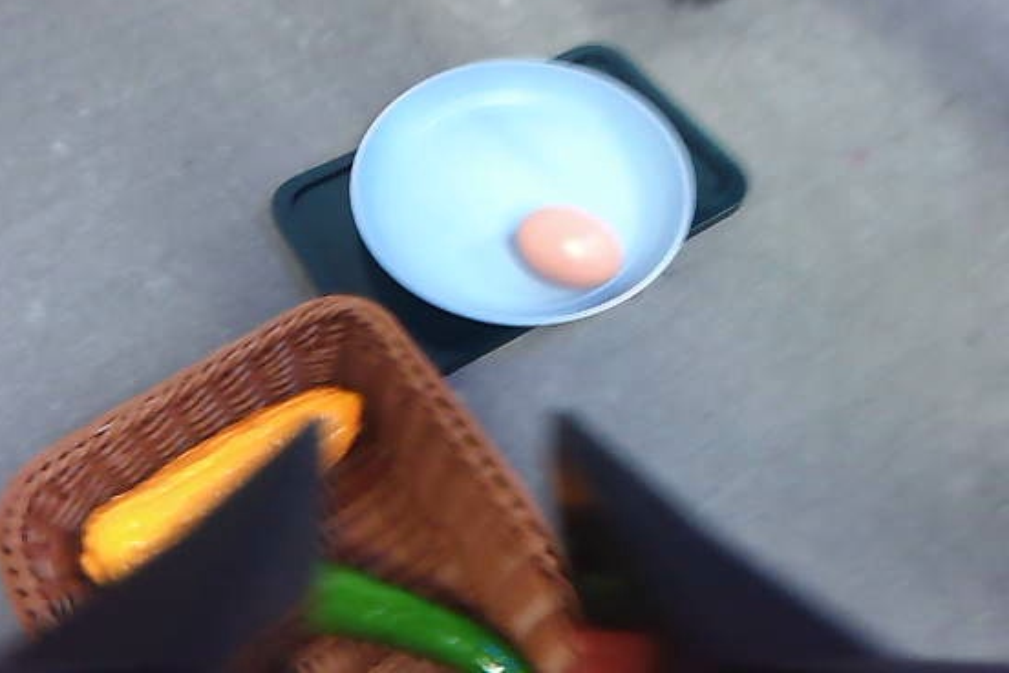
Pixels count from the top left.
0.02 m: is the egg wider than that? Return a boolean. Answer: True
Depth to the wicker basket, please. Report lengths in m. Answer: 0.400 m
longest dimension the egg
Report lengths in m. Answer: 0.062 m
How far is it from the wicker basket at (432, 512) over to the green chili pepper at (359, 608)? Report lengths in m. Answer: 0.061 m
